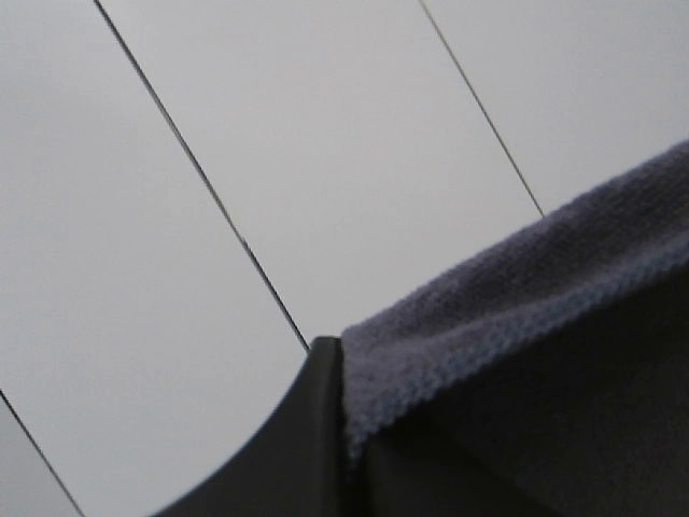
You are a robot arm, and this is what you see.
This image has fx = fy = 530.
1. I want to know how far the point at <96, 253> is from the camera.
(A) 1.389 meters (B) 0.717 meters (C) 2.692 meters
B
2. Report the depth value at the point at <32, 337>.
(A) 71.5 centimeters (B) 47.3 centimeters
A
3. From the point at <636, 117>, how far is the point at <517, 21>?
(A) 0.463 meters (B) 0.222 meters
B
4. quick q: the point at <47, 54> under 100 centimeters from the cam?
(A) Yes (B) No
A
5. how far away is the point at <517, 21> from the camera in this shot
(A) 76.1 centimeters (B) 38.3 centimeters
A
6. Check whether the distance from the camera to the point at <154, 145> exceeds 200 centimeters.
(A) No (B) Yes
A
